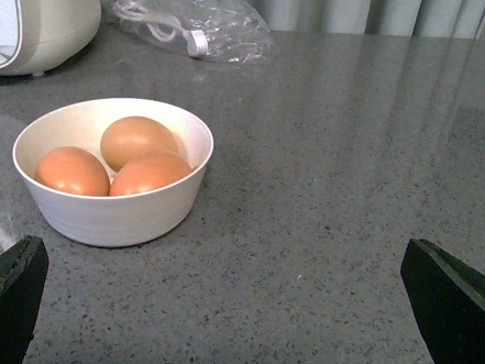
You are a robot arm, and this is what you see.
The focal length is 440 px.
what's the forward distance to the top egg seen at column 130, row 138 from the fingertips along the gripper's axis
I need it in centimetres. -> about 17.3 cm
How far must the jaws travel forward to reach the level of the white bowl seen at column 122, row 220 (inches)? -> about 4.1 in
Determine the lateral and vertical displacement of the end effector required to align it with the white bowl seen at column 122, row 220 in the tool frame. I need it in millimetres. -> left 39 mm and down 76 mm
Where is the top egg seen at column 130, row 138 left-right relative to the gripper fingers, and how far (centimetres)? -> left 4.1 cm
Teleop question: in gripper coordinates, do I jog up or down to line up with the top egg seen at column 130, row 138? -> down
